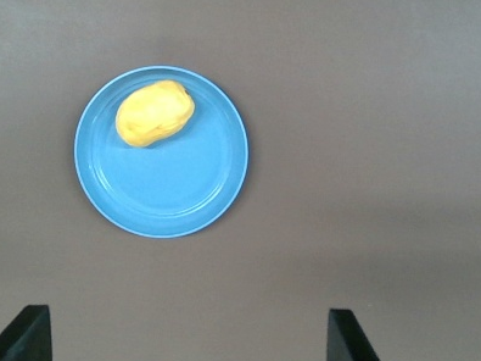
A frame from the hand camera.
> Based on the hand-eye camera, up or down to aim at the potato?
Up.
> how far left-right is the blue plate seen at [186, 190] relative to the hand
A rough figure will do. Write numbers in words.
Left by three centimetres.
> How far forward, along the gripper's axis, is the potato from the tips of the jaws? A rough figure will do. Write numbers in words.
Thirty-six centimetres.
> how far away is the blue plate from the camera in this shot
A rough figure will do. Write numbers in words.
Fifty-six centimetres.
> Which way is the potato from the fingertips, left or right, and how far? A rough figure will do. Write numbers in words.
Left by six centimetres.
